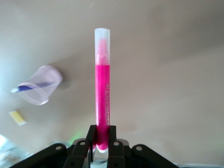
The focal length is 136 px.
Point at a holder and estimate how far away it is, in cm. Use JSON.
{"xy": [41, 85], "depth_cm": 38.8}
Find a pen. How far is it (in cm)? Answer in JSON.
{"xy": [102, 87], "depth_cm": 14.0}
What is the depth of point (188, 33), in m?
0.279
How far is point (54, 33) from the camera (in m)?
0.356
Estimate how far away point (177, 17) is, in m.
0.264
